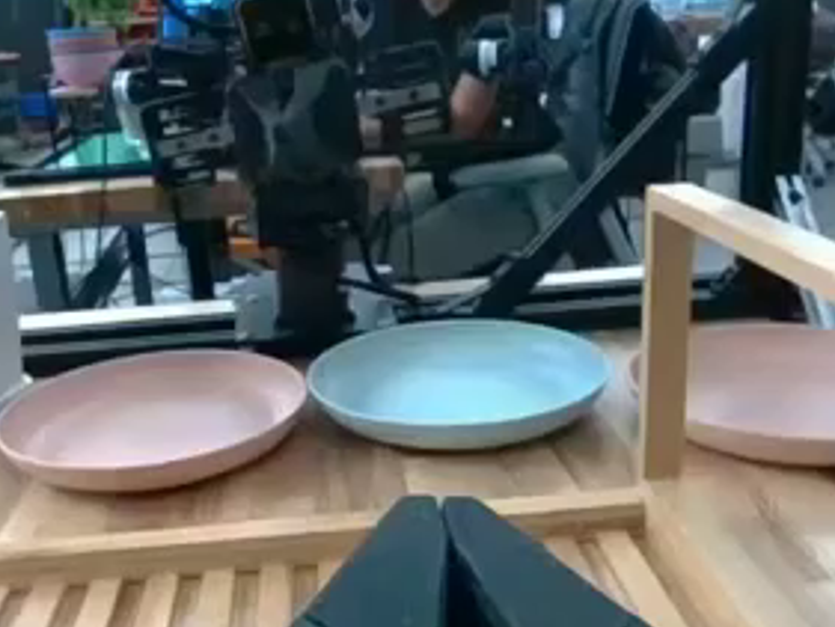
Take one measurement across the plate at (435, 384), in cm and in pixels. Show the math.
Actual span ≈ 19.1 cm
Edges: (310, 386), (604, 386)
Apparent span = 604 - 310 = 294 px
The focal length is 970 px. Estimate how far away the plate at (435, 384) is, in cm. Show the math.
Distance = focal length × actual span / apparent span = 970 × 19.1 / 294 = 63.0 cm
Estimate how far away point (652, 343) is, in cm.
41.8
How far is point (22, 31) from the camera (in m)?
4.165
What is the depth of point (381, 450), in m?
0.587
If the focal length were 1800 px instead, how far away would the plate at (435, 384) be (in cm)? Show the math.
Distance = focal length × actual span / apparent span = 1800 × 19.1 / 294 = 116.9 cm
